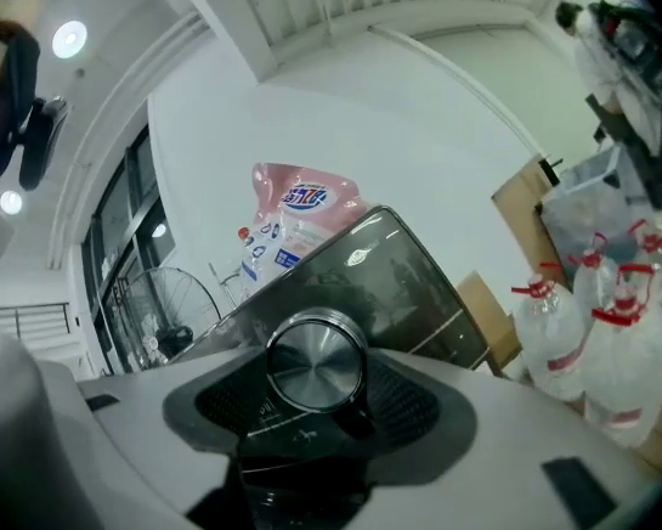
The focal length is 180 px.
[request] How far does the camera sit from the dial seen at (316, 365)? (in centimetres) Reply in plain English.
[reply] In this image, the depth of the dial seen at (316, 365) is roughly 9.5 cm.
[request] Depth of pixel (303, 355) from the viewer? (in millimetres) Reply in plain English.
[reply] In camera coordinates, pixel (303, 355) has a depth of 96 mm.
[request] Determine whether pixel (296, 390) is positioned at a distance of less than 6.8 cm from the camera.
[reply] No
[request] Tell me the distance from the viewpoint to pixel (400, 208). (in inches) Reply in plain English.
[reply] The distance from the camera to pixel (400, 208) is 32.9 in.
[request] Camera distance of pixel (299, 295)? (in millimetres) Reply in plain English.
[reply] The distance between the lens and pixel (299, 295) is 127 mm.
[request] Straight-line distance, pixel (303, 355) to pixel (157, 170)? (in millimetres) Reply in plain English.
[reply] The estimated distance from pixel (157, 170) to pixel (303, 355) is 2028 mm.
